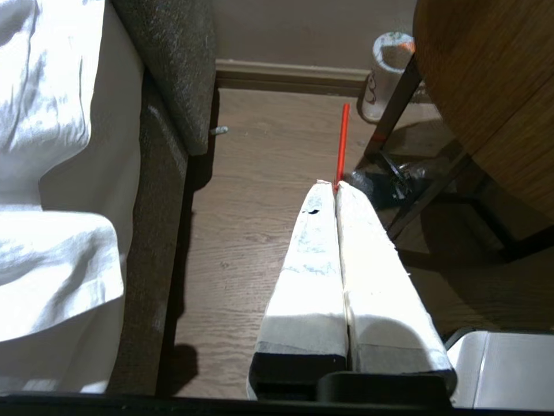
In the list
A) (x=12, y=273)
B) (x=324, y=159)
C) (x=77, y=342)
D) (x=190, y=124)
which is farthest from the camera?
(x=324, y=159)

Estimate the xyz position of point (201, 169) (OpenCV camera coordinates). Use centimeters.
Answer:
(-16.5, -8.4, 83.4)

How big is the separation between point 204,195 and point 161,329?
12.32 inches

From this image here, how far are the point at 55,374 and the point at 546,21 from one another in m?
0.41

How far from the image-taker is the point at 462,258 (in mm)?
794

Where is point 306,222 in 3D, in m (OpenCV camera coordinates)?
(0.009, 0.004, 0.111)

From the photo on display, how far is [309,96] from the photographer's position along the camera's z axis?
913 millimetres

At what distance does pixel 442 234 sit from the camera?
81.2cm

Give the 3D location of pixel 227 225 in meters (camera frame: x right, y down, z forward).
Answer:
(-0.103, 0.036, 0.789)

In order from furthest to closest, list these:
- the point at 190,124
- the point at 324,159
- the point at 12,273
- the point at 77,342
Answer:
the point at 324,159
the point at 190,124
the point at 77,342
the point at 12,273

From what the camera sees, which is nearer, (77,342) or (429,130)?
(77,342)

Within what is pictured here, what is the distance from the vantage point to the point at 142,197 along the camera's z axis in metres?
0.47

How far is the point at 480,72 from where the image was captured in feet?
0.90

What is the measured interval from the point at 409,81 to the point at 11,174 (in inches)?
21.04

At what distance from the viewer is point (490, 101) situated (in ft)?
0.91

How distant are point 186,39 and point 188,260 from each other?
41.9 cm

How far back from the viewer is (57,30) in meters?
0.25

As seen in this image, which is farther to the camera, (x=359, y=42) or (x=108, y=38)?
(x=359, y=42)

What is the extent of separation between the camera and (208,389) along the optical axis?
68.1 centimetres

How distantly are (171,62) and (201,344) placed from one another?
0.50 meters

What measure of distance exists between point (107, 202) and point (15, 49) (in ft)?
0.54

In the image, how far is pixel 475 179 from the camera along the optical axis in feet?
2.78
